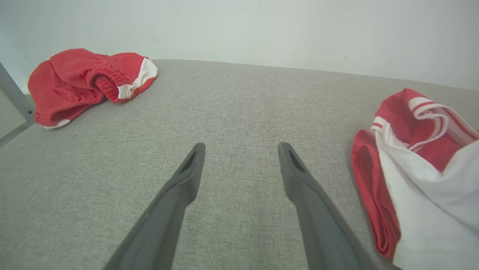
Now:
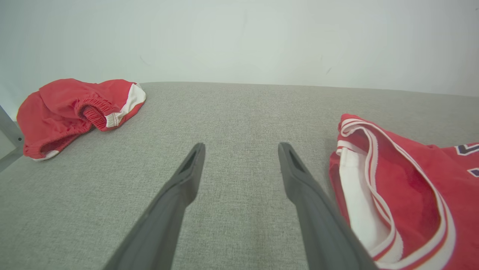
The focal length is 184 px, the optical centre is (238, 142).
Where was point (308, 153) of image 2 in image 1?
[327, 135]
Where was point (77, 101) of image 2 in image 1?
[89, 70]
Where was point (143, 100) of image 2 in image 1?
[155, 75]
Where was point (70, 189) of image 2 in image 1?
[81, 157]
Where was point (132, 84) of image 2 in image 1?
[144, 58]
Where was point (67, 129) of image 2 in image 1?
[78, 99]
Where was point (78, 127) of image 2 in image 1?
[90, 98]
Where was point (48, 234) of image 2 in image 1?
[58, 200]
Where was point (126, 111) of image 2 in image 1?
[138, 84]
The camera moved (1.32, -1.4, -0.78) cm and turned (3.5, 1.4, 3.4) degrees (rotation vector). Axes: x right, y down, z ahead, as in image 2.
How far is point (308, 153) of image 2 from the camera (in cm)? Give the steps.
Same point in image 1: (327, 135)
Lens distortion: small
With the camera's turn undone = (327, 135) rotated by (-3.5, -1.4, -3.4) degrees = (321, 141)
Parallax in x = 321 − 308 = 13 px
Pixels from centre = 321 − 238 = 83 px
Depth = (focal length × move right − pixels from centre × move ahead) / parallax = (184 × 1.32 − 83 × (-0.78)) / 13 = (242.88 − (-64.74)) / 13 = 307.62 / 13 = 23.7 cm
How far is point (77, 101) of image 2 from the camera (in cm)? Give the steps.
Same point in image 1: (89, 70)
Lens distortion: too large to triangulate
Depth ≈ 26.5 cm
